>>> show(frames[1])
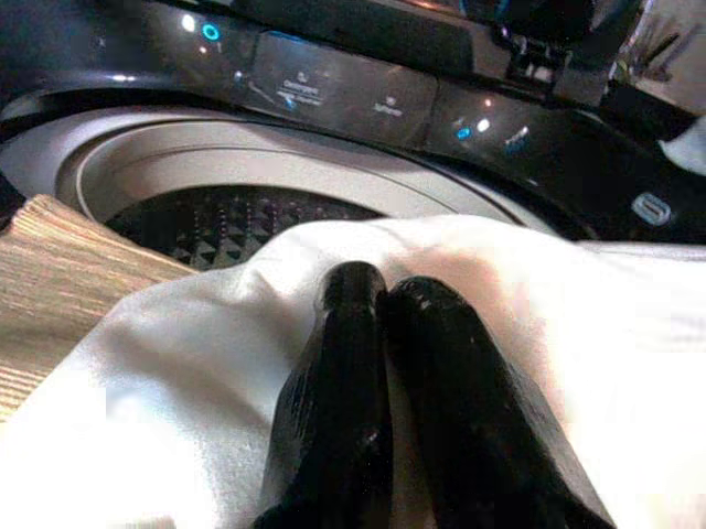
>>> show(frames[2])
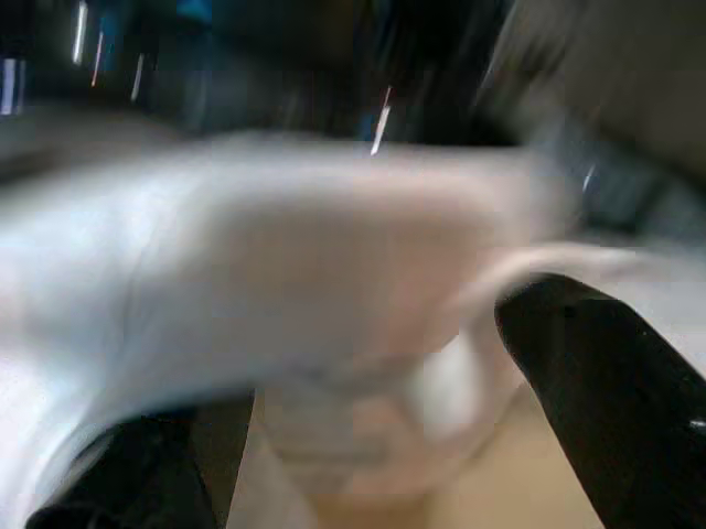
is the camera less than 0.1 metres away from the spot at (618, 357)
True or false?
true

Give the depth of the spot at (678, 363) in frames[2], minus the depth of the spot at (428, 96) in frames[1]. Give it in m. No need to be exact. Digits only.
-0.38

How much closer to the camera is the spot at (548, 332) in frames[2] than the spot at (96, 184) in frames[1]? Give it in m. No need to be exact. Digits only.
0.29

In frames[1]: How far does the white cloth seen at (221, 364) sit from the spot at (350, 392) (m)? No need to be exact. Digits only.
0.03

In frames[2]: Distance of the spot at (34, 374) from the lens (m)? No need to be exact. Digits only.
0.08

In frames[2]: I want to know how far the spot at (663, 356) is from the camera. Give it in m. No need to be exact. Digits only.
0.07

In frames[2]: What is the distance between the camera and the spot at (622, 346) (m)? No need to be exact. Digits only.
0.07

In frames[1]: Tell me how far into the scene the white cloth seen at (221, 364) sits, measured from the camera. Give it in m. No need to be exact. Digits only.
0.08

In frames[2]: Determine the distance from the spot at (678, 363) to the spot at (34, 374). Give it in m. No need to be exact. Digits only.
0.10

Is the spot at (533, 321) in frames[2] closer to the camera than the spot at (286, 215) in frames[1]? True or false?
true

